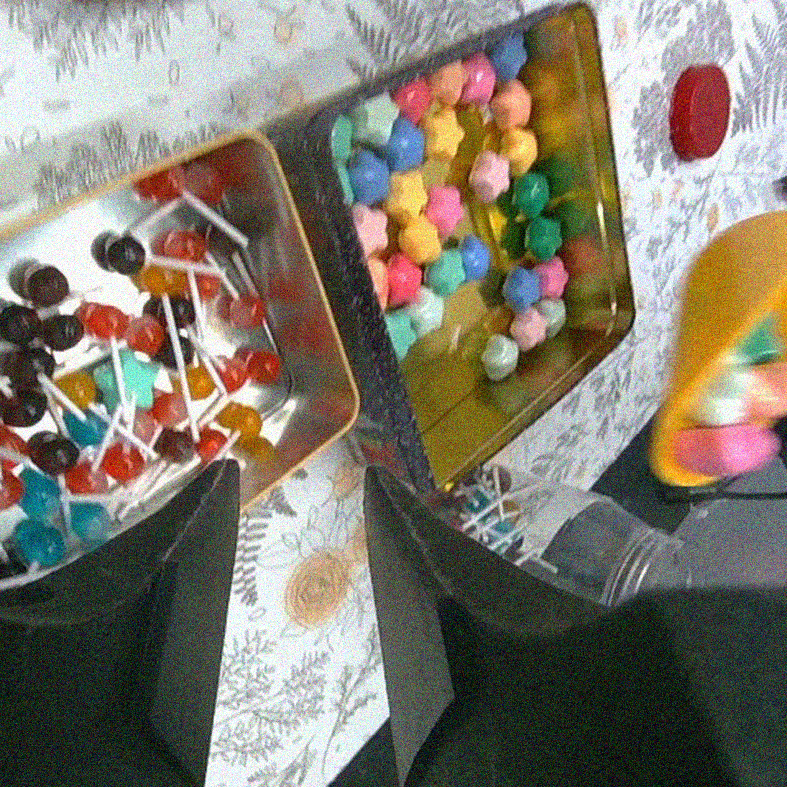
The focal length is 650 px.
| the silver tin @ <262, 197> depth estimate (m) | 0.230 |
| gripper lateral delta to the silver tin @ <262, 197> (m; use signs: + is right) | -0.015 |
